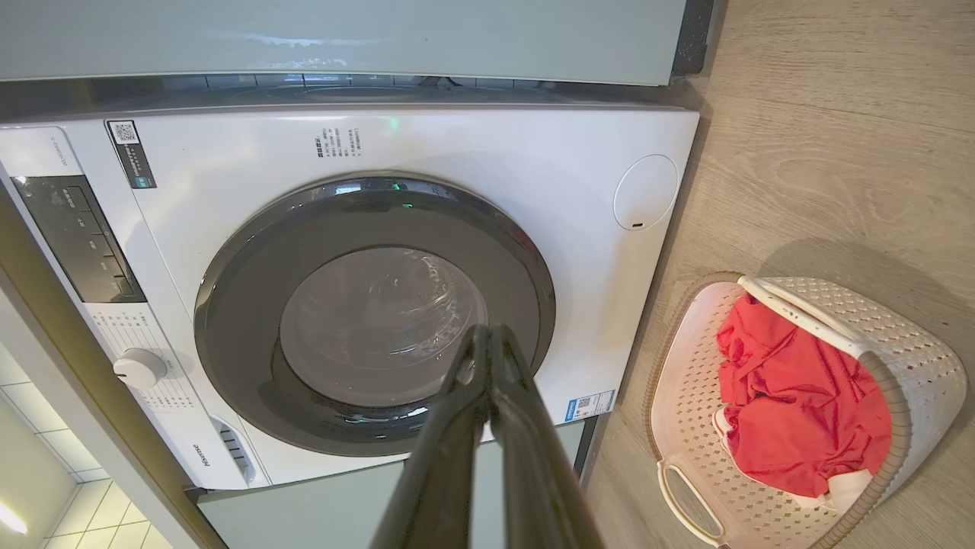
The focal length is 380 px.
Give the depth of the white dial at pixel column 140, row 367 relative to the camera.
46.0 centimetres.
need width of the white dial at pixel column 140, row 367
5.4 centimetres.
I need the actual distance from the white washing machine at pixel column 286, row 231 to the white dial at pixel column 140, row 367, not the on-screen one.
27.7 centimetres.
